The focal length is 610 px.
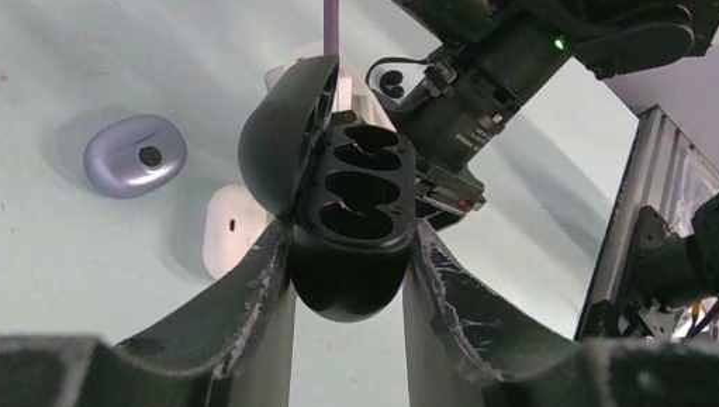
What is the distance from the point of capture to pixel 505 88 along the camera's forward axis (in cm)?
34.1

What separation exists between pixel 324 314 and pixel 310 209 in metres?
0.022

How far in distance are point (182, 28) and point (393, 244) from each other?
39.7cm

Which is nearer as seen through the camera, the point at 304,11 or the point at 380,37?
the point at 304,11

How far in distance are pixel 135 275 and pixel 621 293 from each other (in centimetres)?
45.9

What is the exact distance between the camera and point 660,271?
608 mm

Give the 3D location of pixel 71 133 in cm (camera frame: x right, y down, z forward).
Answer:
(-18.2, -4.5, 37.9)

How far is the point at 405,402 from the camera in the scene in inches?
17.05

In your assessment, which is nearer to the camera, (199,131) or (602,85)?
(199,131)

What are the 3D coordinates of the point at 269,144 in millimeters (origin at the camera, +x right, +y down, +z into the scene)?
(-17, -11, 116)

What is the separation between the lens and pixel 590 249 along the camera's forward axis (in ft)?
2.044

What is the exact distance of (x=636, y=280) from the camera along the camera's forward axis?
62.0 centimetres

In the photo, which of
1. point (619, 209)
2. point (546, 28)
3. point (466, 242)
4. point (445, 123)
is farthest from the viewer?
point (619, 209)

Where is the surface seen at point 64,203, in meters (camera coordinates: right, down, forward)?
(-0.175, 0.000, 0.360)

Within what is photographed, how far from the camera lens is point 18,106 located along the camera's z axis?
368mm

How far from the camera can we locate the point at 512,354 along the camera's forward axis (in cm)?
7.4

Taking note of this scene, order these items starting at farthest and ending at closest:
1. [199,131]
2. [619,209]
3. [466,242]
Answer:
1. [619,209]
2. [466,242]
3. [199,131]

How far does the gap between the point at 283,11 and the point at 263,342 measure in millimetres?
483

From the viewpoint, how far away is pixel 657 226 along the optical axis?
686 mm

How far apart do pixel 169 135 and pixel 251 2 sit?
0.177 m

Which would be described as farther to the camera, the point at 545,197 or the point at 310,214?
the point at 545,197

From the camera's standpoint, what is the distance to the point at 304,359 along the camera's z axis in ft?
1.328

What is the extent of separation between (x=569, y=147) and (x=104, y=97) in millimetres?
492
